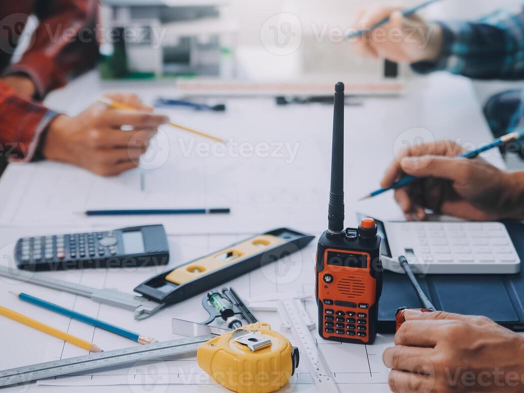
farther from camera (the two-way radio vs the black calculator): The black calculator
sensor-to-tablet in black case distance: 39.0 inches
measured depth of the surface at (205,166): 49.8 inches
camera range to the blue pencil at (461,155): 46.0 inches
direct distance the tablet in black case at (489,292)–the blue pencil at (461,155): 8.7 inches
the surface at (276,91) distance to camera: 58.7 inches
